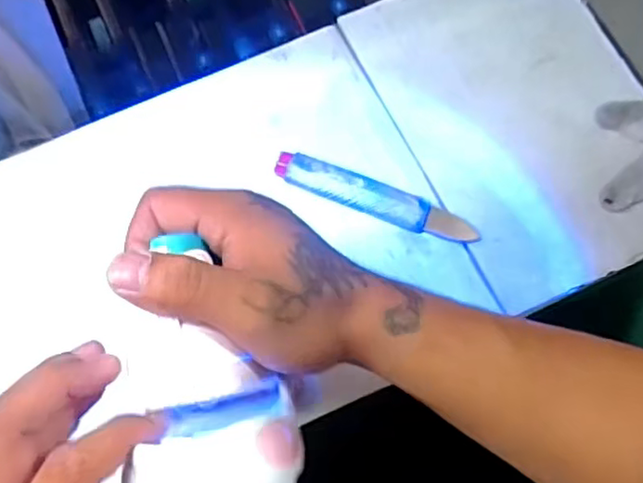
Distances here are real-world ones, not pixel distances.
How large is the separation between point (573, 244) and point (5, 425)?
397 millimetres

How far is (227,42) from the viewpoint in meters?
0.613

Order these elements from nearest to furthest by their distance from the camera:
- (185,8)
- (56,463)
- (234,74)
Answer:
(56,463)
(234,74)
(185,8)

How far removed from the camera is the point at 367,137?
0.527m

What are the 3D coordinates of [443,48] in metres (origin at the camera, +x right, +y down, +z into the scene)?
(0.103, -0.163, 0.549)

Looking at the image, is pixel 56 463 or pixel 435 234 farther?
pixel 435 234

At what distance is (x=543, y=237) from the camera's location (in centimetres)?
49.2

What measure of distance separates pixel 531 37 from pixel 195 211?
374 mm

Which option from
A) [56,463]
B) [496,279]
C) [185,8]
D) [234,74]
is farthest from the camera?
[185,8]

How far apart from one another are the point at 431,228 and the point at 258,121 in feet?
0.538

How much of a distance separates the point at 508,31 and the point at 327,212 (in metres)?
0.226

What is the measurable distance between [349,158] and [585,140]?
0.622 feet

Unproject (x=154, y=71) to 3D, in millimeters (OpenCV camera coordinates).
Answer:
(-155, -159, 614)

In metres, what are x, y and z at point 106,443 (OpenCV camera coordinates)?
(-0.085, 0.080, 0.260)

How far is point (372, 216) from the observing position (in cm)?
49.8

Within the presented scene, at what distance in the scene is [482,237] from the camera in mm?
495

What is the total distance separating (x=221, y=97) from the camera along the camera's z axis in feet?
1.742

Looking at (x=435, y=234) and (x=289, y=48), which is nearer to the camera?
(x=435, y=234)

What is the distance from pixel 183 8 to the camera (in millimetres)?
630

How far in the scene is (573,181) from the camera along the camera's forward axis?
50.7 centimetres

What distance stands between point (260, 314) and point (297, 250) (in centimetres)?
3.7

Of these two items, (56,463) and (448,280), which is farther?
(448,280)

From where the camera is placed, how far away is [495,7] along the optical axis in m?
0.559
